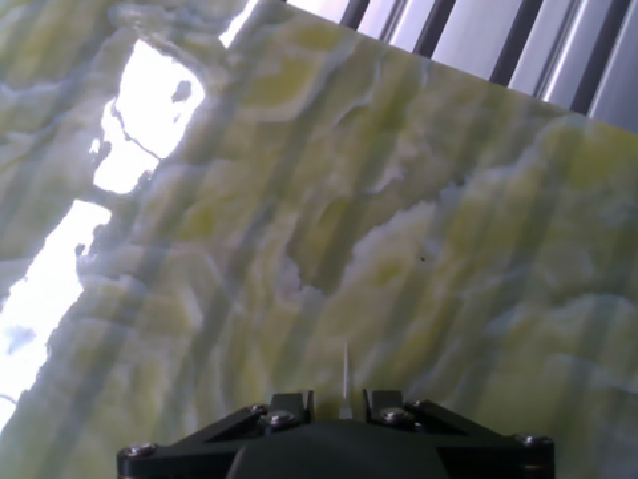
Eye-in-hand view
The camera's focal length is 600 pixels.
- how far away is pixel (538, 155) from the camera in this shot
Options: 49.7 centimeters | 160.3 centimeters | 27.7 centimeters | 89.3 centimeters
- 27.7 centimeters
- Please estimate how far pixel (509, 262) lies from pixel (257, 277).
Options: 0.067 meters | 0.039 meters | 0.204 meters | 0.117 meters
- 0.117 meters
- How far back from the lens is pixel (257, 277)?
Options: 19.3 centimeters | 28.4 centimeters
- 28.4 centimeters
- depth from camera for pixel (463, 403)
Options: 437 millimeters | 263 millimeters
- 263 millimeters
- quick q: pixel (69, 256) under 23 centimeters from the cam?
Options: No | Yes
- No
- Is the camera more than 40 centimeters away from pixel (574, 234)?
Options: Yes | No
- No
